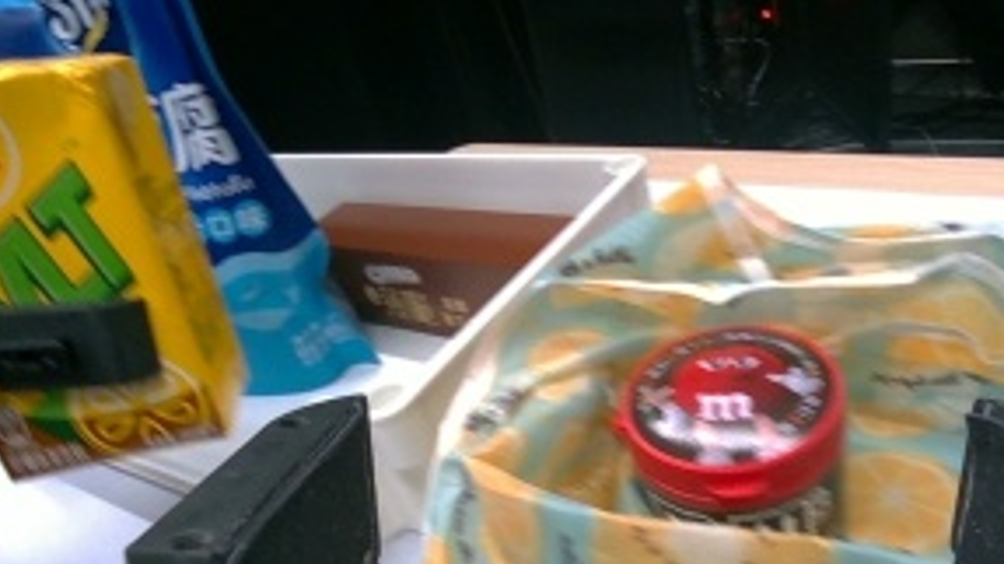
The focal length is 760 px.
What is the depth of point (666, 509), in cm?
22.1
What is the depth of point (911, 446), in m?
0.287
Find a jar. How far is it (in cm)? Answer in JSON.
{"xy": [729, 422], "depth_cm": 21.0}
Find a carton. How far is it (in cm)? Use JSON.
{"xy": [19, 190], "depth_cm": 18.9}
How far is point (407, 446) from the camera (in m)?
0.256
